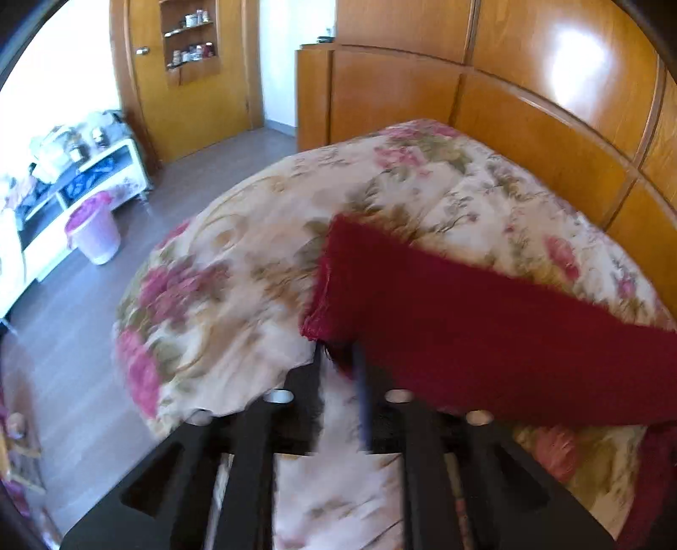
Q1. Distance, point (216, 126) to point (416, 415) in inches?
A1. 81.5 inches

Q2. Depth reading at point (312, 97) in inches?
A2. 26.9 inches

Q3. What is the true 3D distance from point (261, 279) to point (202, 189) in inches?
A3. 53.2 inches

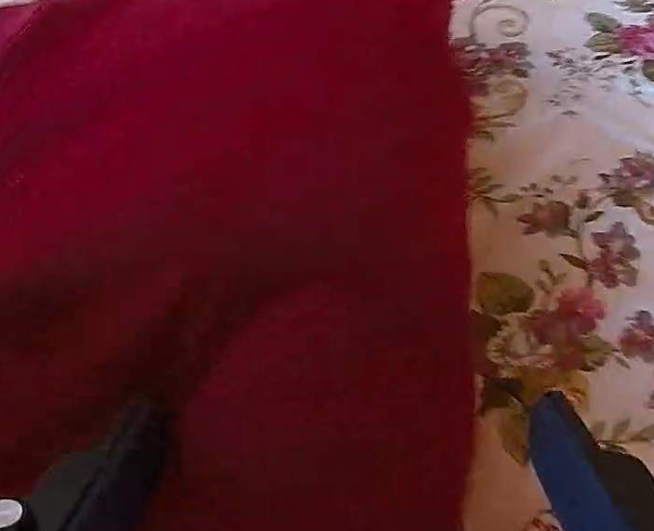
Q4. Distance, point (516, 65) to point (341, 457) in inches?
A4. 9.1 inches

Q5. Depth reading at point (341, 457) in inches?
A5. 4.2 inches

Q6. What is the true 3D distance from point (385, 223) to point (107, 495) in inches?
A6. 3.4 inches

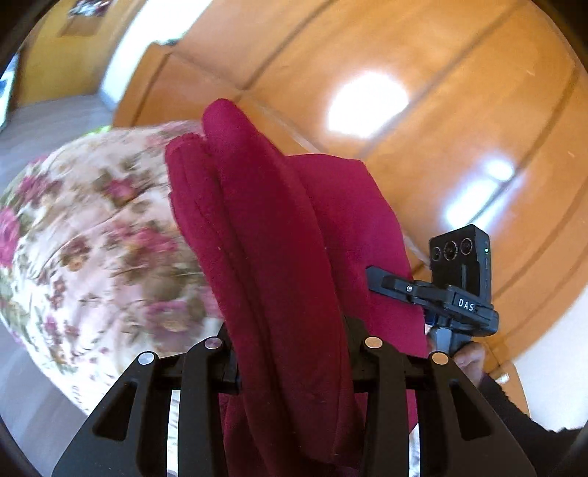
Q7. Distance, point (376, 276) to point (447, 175) in inches?
A7. 22.2 inches

Q8. Depth reading at point (422, 410) in inches?
A8. 2.2 inches

Q9. What is the true 3D distance from point (422, 410) to point (480, 160) in inches?
A9. 28.2 inches

